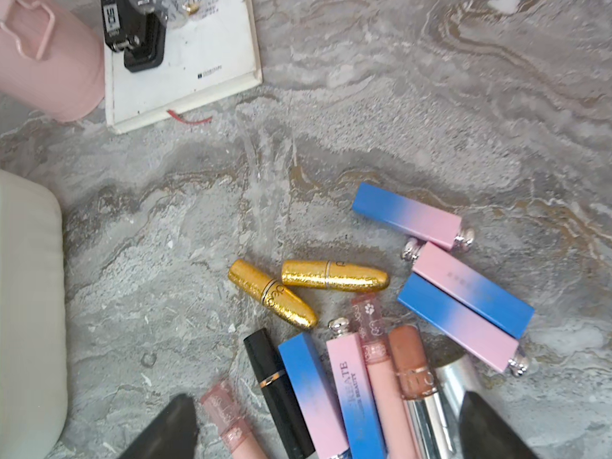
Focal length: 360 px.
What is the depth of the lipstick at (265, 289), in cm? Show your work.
Physical size ≈ 7.4 cm
Opposite edges: (233, 264), (314, 326)
Size in pixels = √((314 − 233)² + (326 − 264)²) = 102 px
Distance = focal length × physical size / size in pixels = 360 × 7.4 / 102 = 26.1 cm
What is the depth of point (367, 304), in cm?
23.7
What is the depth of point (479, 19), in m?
0.272
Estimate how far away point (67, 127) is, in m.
0.364
